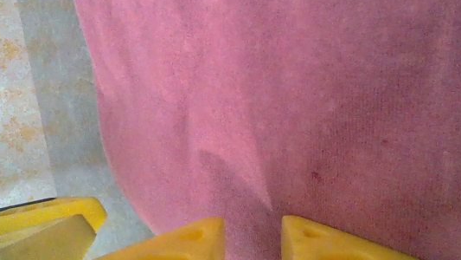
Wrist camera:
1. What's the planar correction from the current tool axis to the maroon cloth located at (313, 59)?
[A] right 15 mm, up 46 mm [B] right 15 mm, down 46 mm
[A] right 15 mm, up 46 mm
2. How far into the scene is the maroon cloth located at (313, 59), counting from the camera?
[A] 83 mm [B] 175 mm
[A] 83 mm
